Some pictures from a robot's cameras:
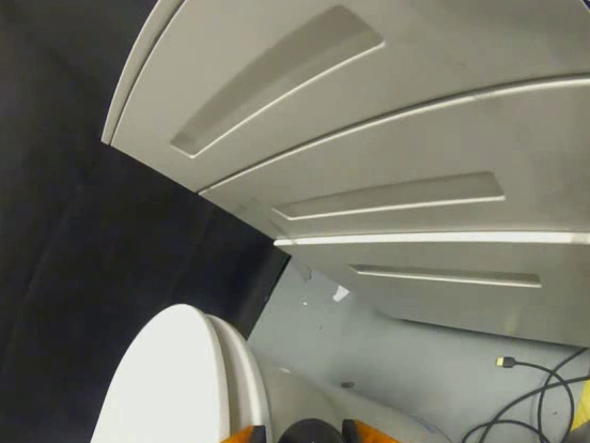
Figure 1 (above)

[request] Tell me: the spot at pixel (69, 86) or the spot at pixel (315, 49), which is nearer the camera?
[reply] Of the spot at pixel (69, 86) and the spot at pixel (315, 49), nearest the camera position is the spot at pixel (315, 49).
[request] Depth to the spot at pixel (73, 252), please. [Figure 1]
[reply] Measured from the camera, the spot at pixel (73, 252) is 85.4 centimeters away.
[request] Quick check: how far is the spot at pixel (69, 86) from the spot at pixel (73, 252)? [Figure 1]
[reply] The straight-line distance between the spot at pixel (69, 86) and the spot at pixel (73, 252) is 59.2 centimeters.
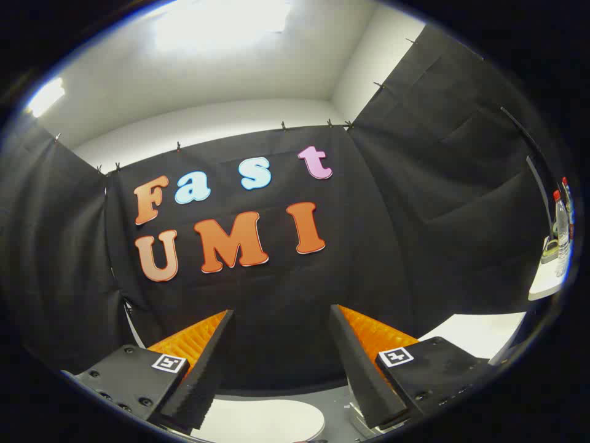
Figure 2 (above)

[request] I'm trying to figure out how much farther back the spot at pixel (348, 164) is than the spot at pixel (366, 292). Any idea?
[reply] The spot at pixel (348, 164) sits deeper in the scene than the spot at pixel (366, 292), by 30.1 centimeters.
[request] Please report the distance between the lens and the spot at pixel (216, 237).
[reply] From where the picture was taken, the spot at pixel (216, 237) is about 118.6 centimeters away.
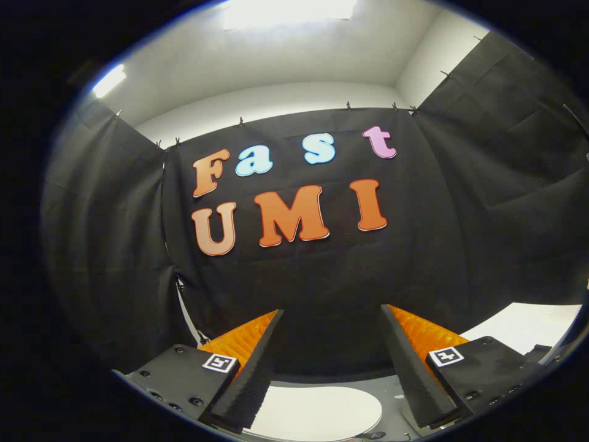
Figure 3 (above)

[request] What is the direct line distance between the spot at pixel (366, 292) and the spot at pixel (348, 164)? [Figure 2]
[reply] From the spot at pixel (366, 292) to the spot at pixel (348, 164) it is 109.9 centimeters.
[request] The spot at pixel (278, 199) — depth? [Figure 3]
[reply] In camera coordinates, the spot at pixel (278, 199) has a depth of 126.0 centimeters.
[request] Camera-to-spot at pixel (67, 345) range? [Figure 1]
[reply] Looking through the camera, the spot at pixel (67, 345) is about 82.7 centimeters away.
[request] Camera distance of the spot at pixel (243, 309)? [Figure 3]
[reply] From where the picture was taken, the spot at pixel (243, 309) is about 124.7 centimeters away.
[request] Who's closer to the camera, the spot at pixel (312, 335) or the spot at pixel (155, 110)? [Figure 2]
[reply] Of the spot at pixel (312, 335) and the spot at pixel (155, 110), the camera is closer to the spot at pixel (312, 335).
